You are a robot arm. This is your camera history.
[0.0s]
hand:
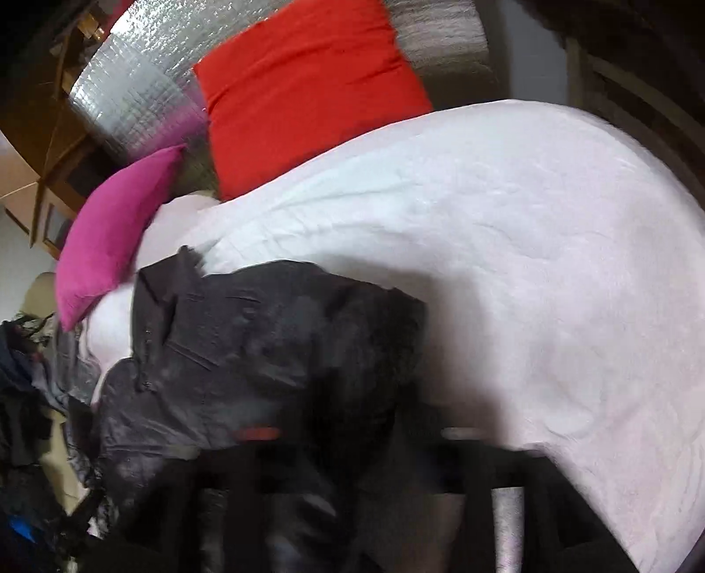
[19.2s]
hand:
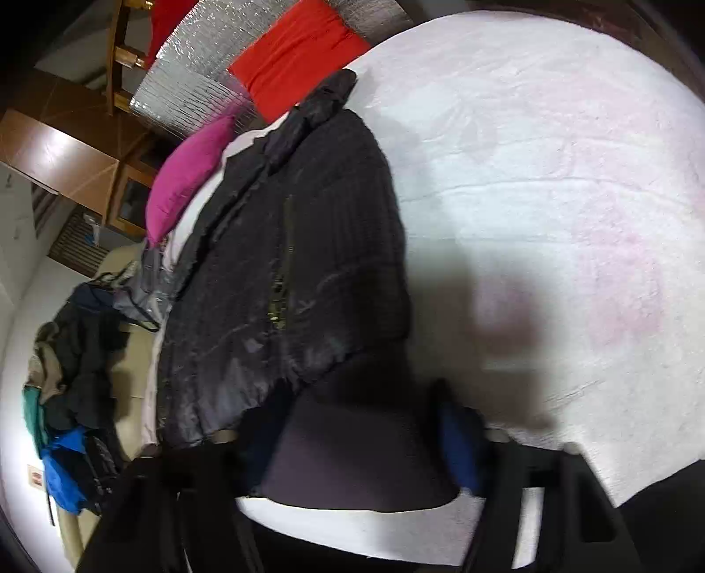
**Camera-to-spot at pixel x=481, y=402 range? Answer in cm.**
Its depth is about 10.2 cm.

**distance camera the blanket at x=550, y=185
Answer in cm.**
Its depth is about 10.2 cm.

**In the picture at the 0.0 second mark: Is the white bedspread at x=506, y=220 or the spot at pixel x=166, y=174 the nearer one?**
Pretty sure it's the white bedspread at x=506, y=220.

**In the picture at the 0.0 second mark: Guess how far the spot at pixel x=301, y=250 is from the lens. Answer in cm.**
Roughly 22.8 cm from the viewpoint.

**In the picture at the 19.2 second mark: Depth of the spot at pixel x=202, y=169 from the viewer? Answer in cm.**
It's 53.1 cm away.

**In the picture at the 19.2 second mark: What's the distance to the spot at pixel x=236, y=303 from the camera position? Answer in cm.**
22.0 cm, roughly.

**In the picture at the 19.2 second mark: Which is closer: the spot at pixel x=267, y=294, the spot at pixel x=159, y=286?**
It looks like the spot at pixel x=267, y=294 is nearer.

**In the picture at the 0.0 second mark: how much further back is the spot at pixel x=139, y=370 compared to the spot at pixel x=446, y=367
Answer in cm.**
Estimated 11.7 cm.

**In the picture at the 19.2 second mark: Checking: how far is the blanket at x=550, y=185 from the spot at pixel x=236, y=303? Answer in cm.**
They're about 24.3 cm apart.

